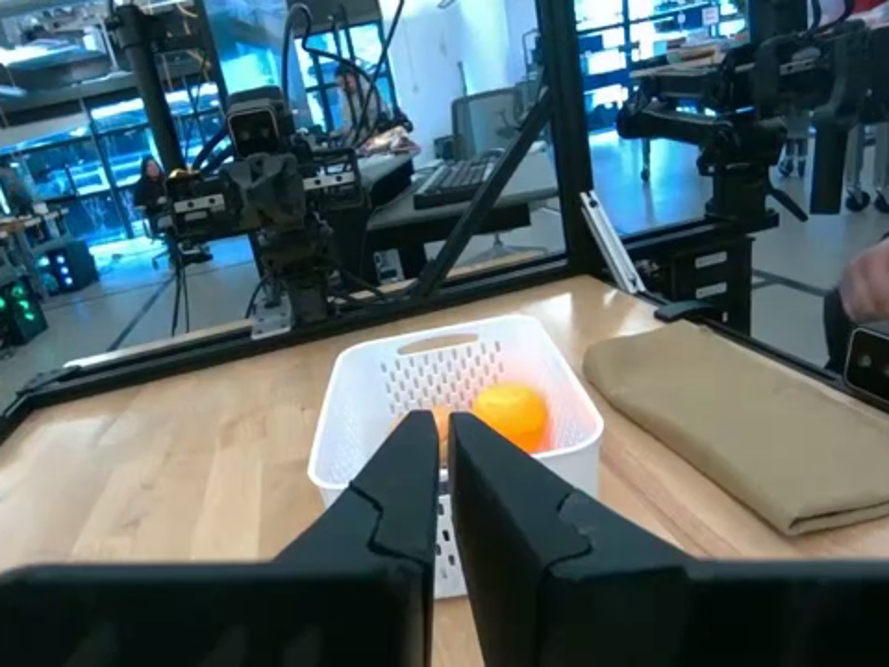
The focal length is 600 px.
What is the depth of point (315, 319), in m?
0.775
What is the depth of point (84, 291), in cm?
472.9
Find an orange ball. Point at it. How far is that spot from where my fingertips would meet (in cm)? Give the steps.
Where the fingertips would meet: at (447, 444), depth ≈ 11.0 cm
Orange ball: at (508, 404), depth ≈ 40.2 cm
Ahead = object depth − fingertip depth = 40.2 − 11.0 = 29.2 cm
Right of the fingertips ≈ 6.8 cm
Down from the fingertips ≈ 2.5 cm
Total distance = √(ahead² + right² + down²) = √(29.2² + 6.8² + 2.5²) = 30.1 cm
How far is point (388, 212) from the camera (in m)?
1.214
